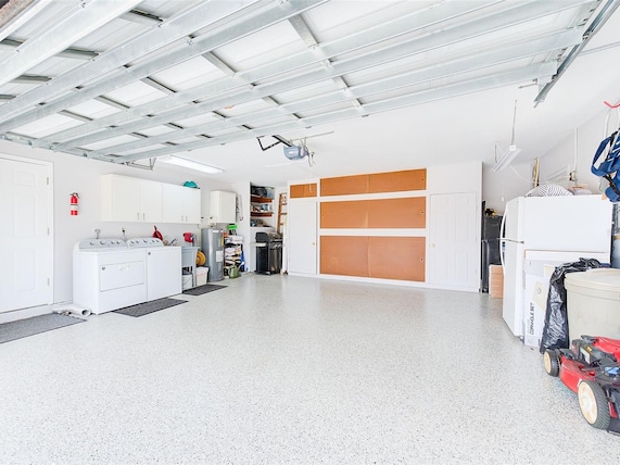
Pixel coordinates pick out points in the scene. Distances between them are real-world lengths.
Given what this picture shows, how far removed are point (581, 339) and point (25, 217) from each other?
21.8ft

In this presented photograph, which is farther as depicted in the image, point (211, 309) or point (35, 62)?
point (211, 309)

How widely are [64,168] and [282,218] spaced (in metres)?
5.42

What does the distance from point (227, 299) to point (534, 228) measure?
15.2 ft

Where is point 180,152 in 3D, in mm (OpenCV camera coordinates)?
(-2146, -1317, 4468)

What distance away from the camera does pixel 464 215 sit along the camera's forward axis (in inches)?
230

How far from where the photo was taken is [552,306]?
2.74 metres

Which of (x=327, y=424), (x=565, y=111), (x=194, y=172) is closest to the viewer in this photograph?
(x=327, y=424)

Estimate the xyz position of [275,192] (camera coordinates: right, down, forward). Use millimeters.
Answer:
(-1154, -1282, 8911)

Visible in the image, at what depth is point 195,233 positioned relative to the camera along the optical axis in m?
6.89

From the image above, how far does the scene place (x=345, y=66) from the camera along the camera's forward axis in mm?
2011

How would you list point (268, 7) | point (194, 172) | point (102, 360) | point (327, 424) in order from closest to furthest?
1. point (268, 7)
2. point (327, 424)
3. point (102, 360)
4. point (194, 172)

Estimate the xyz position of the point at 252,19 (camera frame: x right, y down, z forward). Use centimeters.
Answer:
(-33, -122, 156)

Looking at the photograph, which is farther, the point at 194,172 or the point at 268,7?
the point at 194,172

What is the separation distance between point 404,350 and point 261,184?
6.48 metres

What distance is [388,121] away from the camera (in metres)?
3.47

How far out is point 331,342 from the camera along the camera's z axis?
10.4ft

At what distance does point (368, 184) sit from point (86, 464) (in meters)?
6.40

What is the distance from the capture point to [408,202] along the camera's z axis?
6343 mm

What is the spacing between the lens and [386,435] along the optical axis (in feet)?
5.68

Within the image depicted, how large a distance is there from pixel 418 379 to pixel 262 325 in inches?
80.4

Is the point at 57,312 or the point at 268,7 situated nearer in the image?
the point at 268,7

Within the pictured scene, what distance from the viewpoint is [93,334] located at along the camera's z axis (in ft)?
10.8
